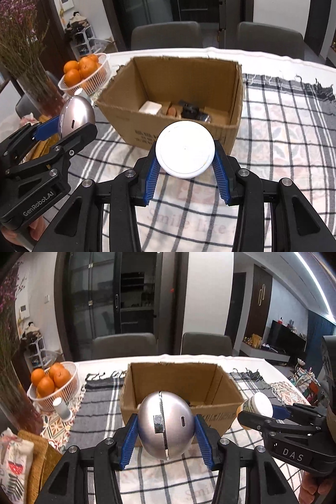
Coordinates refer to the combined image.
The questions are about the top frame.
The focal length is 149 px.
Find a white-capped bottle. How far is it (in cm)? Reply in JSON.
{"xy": [185, 149], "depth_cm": 9.3}
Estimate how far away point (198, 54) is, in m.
0.59
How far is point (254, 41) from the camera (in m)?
0.59
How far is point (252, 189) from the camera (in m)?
0.06
